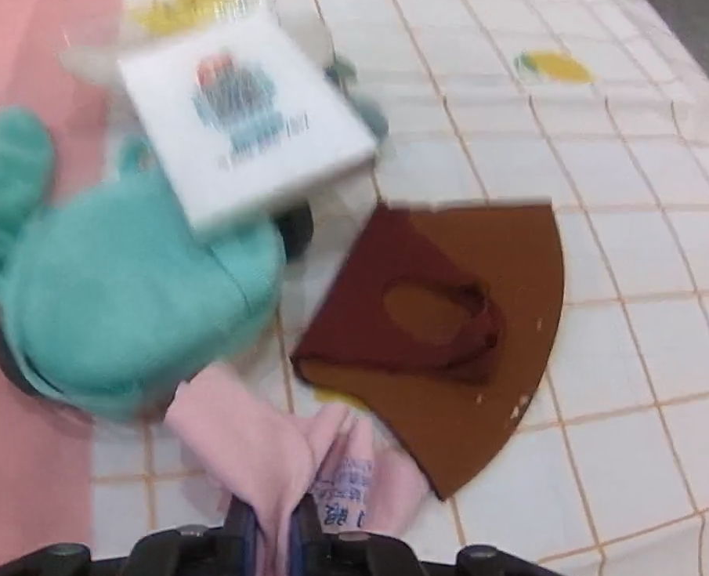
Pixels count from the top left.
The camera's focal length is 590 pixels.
distance point <503, 111> and point <208, 233>
I need it in millimeters. Answer: Roughly 173mm in a straight line.
Find the distance between point <420, 47> and the camera. I need it in millimeters. Answer: It's 305mm away.
Estimate how far from the lens point <538, 270> is. I need it in millimeters. Answer: It's about 225mm away.
Report the depth value at point <410, 192>. I need it in millimeters. Answer: Its depth is about 245mm.
Is point <634, 133> more distant from the camera than 400mm? Write 1 for yes and 0 for no. Answer: 0
